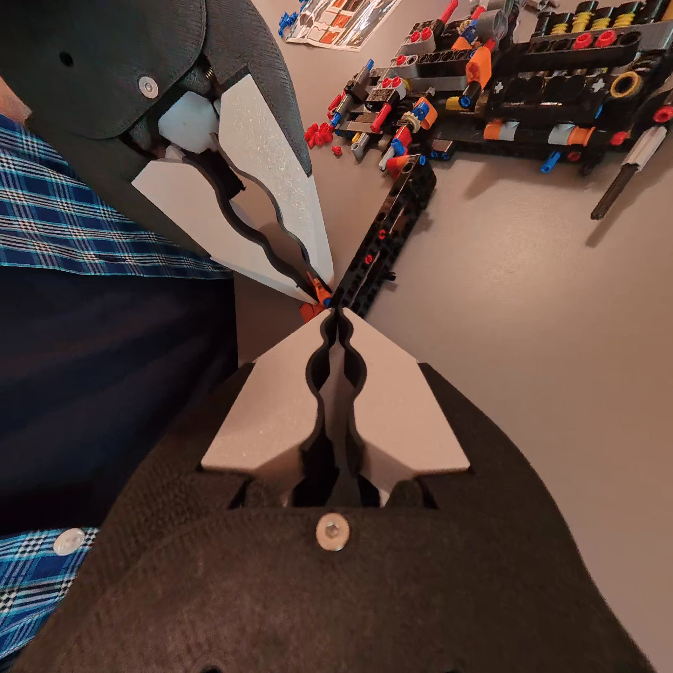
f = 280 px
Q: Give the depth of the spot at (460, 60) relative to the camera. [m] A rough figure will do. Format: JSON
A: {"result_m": 0.15}
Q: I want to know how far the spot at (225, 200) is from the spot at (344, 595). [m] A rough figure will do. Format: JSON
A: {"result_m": 0.15}
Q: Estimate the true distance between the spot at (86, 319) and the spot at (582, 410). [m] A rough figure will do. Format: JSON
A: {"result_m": 0.26}
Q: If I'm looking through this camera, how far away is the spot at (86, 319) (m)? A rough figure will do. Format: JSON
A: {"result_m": 0.17}
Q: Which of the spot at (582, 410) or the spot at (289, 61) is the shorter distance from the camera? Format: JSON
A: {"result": "spot at (582, 410)"}
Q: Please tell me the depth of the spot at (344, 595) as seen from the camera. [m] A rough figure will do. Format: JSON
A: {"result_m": 0.04}
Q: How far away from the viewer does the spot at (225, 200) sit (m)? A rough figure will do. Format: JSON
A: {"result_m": 0.13}
